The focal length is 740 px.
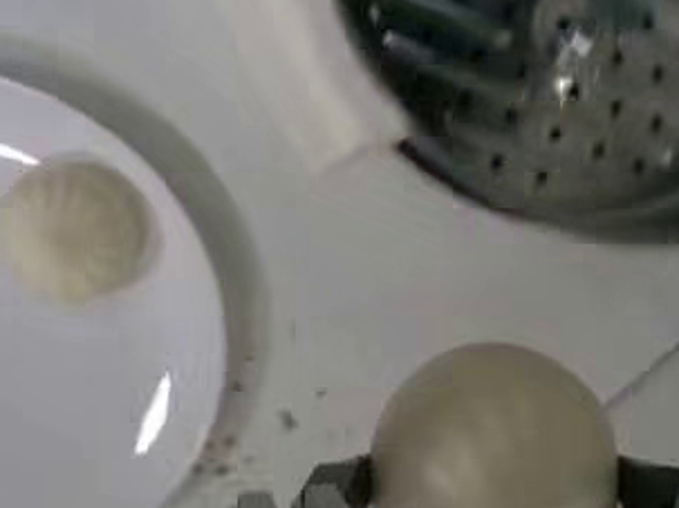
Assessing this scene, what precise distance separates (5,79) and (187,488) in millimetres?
286

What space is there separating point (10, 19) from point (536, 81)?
31.2cm

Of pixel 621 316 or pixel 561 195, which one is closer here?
pixel 561 195

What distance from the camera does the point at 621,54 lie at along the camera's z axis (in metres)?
0.357

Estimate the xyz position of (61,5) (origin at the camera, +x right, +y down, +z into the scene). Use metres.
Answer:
(-0.160, -0.145, 0.473)

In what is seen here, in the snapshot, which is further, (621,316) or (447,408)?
(621,316)

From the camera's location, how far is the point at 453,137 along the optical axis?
36.0cm

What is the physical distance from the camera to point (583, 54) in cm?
35.6

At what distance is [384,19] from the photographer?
0.347m

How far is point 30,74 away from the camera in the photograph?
478 millimetres

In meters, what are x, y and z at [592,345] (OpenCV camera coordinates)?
(0.195, 0.070, 0.539)

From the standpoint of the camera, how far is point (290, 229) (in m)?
0.505

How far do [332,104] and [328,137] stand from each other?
1.3 centimetres

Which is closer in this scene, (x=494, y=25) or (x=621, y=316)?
(x=494, y=25)

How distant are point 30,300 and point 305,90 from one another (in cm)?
28.8

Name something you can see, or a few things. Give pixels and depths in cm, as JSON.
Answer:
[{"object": "steamer", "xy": [635, 41], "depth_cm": 35.6}]

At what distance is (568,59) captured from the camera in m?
0.356

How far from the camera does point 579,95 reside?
1.178 feet
